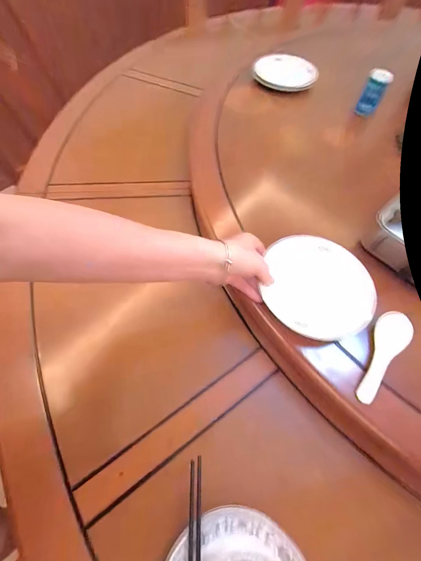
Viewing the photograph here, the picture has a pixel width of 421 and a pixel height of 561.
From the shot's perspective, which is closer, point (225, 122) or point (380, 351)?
point (380, 351)

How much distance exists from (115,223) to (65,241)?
5.3 cm

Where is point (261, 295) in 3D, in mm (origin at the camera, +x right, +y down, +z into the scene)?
(77, 22, 387)

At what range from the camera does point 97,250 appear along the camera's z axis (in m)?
0.275

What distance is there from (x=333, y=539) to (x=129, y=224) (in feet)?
1.888

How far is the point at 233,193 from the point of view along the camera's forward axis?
0.761m

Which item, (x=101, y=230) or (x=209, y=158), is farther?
(x=209, y=158)

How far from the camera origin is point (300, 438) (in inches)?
16.56

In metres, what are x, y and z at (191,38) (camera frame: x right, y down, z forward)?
(-0.073, -0.920, 0.984)

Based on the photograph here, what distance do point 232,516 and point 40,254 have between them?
0.370 m

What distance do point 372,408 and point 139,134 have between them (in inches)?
38.52

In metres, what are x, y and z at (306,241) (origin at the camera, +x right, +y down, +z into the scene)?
(0.160, -0.065, 0.429)

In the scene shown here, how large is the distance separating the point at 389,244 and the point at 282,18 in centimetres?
117.0

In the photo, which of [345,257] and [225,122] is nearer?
[345,257]

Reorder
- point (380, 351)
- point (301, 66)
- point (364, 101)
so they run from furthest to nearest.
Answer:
1. point (301, 66)
2. point (364, 101)
3. point (380, 351)

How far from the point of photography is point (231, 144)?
25.02 inches

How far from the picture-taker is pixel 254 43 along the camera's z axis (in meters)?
1.084

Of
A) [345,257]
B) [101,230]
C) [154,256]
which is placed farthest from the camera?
[345,257]

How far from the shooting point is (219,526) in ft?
1.013

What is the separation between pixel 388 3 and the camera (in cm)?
119.9

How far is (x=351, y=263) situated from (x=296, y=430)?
28.8 cm

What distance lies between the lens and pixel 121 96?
2.649 feet

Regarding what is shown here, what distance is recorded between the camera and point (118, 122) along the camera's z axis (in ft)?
2.809
